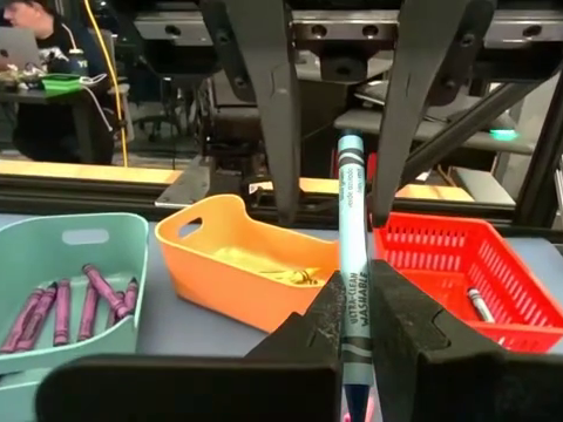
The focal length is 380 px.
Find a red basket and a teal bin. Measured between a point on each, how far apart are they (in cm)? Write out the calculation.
Red basket: pixel (448, 252), depth ≈ 36.4 cm
Teal bin: pixel (36, 252), depth ≈ 29.7 cm
Difference across the image ≈ 34.9 cm
Depth difference = 36.4 - 29.7 = 6.7 cm
Distance = sqrt(difference across the image^2 + depth difference^2) = sqrt(34.9^2 + 6.7^2) = 35.5 cm
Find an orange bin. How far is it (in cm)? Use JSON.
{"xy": [260, 287], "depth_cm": 26.0}
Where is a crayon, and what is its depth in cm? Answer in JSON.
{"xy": [354, 256], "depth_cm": 10.5}
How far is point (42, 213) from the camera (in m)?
0.424
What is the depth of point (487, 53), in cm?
15.9
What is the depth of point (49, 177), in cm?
48.2
